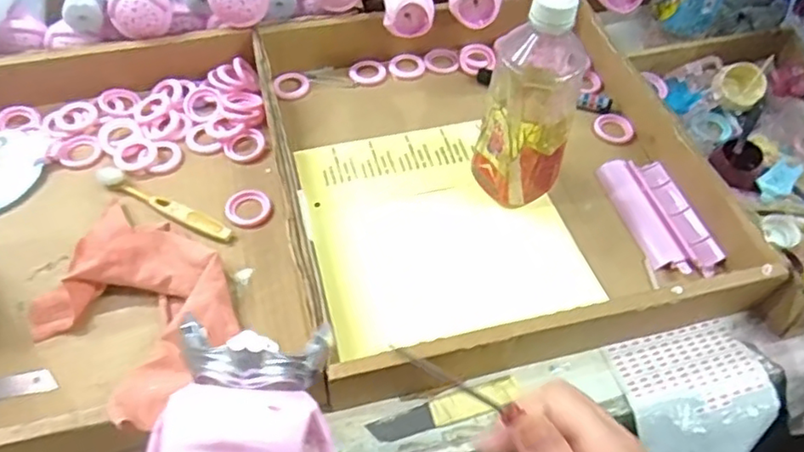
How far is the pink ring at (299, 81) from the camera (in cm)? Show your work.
Edges: (272, 86), (310, 86)
True span parallel to the image plane ≈ 3.8 cm
Span in the image = 310 − 272 = 38 px
Focal length ≈ 630 px
Distance = focal length × true span ÷ span in the image = 630 × 3.8 ÷ 38 = 63.0 cm
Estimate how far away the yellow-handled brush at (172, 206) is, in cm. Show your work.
Edges: (97, 170), (232, 238)
True span parallel to the image plane ≈ 12.9 cm
Span in the image = √((232 − 97)² + (238 − 170)²) = 151 px
Distance = focal length × true span ÷ span in the image = 630 × 12.9 ÷ 151 = 53.8 cm
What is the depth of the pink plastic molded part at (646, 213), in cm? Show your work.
Edges: (614, 159), (683, 273)
True span parallel to the image plane ≈ 11.5 cm
Span in the image = √((683 − 614)² + (273 − 159)²) = 133 px
Distance = focal length × true span ÷ span in the image = 630 × 11.5 ÷ 133 = 54.5 cm
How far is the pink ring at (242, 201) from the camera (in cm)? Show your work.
Edges: (224, 209), (272, 209)
True span parallel to the image plane ≈ 4.2 cm
Span in the image = 272 − 224 = 48 px
Distance = focal length × true span ÷ span in the image = 630 × 4.2 ÷ 48 = 55.1 cm
